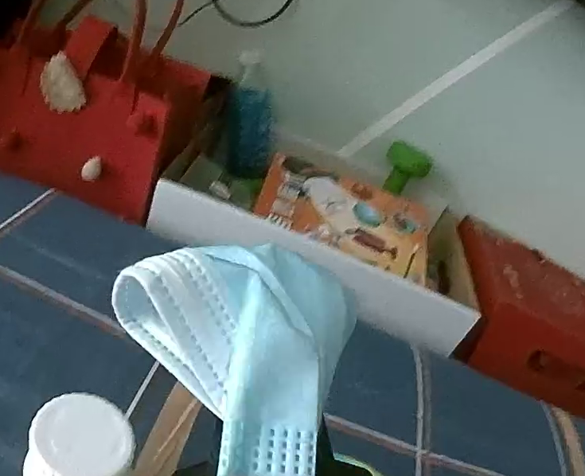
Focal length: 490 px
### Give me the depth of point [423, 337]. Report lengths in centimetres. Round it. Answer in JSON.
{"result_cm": 58}

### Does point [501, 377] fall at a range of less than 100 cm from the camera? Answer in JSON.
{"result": true}

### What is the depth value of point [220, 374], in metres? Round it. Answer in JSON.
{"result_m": 0.10}

